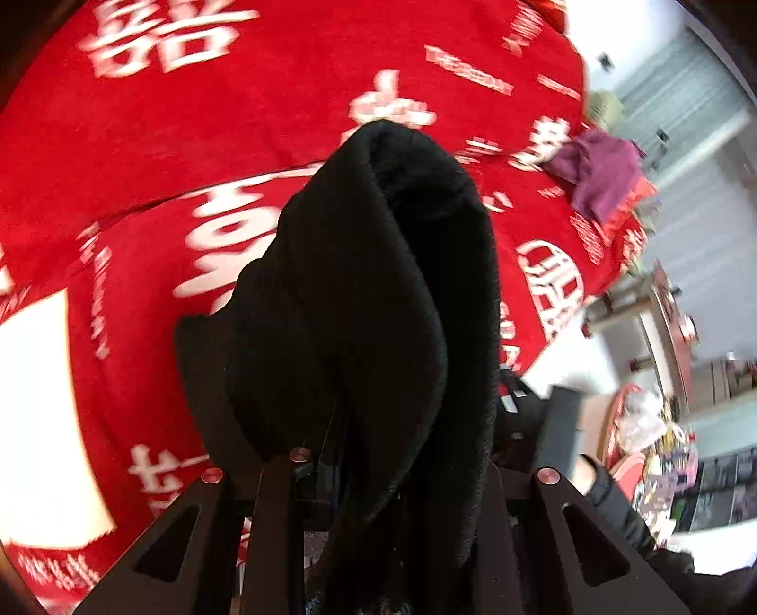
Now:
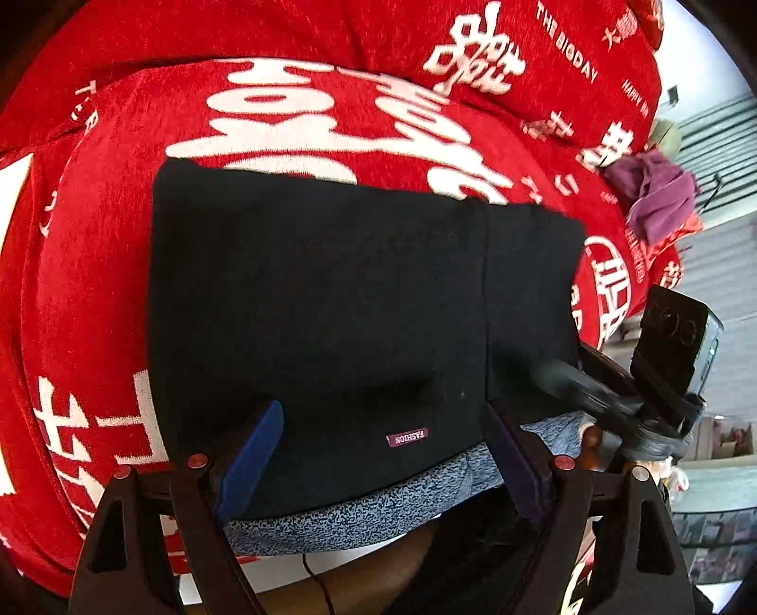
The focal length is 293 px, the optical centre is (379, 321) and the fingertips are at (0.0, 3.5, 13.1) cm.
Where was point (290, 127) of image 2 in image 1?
[257, 251]
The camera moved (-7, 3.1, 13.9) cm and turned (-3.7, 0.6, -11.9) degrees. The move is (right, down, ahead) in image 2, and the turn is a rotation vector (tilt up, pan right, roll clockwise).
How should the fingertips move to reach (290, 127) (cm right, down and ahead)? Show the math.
Same point in image 1: (257, 251)
Lens distortion: too large to triangulate
Depth ≈ 22.5 cm
Right of the camera ≈ -8.5 cm
Down from the camera ≈ -18.4 cm
Offset = (right, down, depth) − fingertips = (-8.5, -18.4, 22.5) − (0.0, 3.5, 13.1) = (-8.5, -21.9, 9.4) cm
If I closed now, would that point be between the fingertips? no
